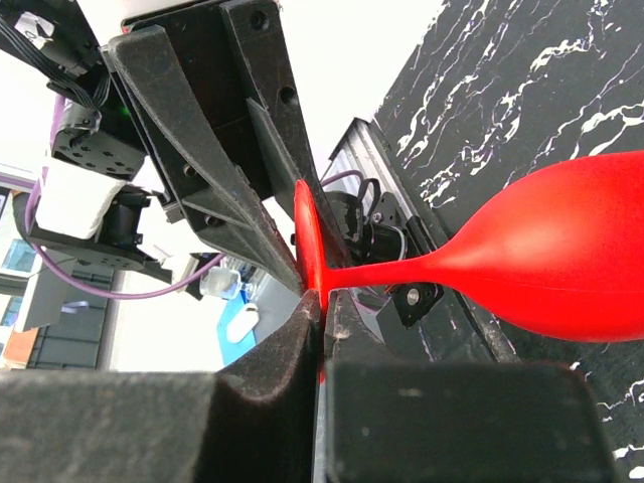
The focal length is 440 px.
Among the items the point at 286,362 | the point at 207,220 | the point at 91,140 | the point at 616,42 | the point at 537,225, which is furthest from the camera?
the point at 616,42

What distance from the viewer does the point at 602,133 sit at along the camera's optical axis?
359 millimetres

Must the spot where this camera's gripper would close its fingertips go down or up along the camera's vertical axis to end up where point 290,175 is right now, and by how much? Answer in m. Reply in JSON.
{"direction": "up", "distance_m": 0.049}

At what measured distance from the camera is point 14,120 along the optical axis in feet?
2.209

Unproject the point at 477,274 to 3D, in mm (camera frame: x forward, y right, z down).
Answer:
(162, 59, 12)

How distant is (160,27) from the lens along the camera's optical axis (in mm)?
172

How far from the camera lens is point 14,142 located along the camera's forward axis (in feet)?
2.284

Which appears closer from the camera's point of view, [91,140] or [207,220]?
[207,220]

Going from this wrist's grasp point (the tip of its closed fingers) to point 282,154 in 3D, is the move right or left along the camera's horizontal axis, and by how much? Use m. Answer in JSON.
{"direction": "left", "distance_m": 0.019}

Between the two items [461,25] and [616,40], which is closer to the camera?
[616,40]

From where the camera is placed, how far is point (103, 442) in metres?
0.031

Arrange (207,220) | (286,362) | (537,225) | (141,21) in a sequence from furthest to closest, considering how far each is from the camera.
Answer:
1. (207,220)
2. (141,21)
3. (537,225)
4. (286,362)

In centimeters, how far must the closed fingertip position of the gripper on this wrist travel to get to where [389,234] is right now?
40.3

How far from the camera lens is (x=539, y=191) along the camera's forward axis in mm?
158

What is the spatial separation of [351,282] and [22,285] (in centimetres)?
322.3

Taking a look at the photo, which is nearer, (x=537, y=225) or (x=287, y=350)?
(x=287, y=350)

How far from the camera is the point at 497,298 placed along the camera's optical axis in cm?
16.2

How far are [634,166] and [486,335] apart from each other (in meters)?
0.295

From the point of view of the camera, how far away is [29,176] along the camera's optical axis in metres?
0.700

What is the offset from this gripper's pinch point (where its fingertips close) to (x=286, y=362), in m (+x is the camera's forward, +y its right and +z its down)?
(-0.067, -0.008, 0.004)

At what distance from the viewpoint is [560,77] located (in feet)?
1.344

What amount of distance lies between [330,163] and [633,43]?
1.724 ft

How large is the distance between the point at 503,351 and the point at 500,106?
10.47 inches

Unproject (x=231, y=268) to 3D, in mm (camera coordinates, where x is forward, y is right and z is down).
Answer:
(1105, -223, 67)

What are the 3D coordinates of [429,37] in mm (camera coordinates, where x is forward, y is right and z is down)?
(628, 157, -297)

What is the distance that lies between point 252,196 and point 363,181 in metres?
0.505

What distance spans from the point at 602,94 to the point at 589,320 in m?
0.308
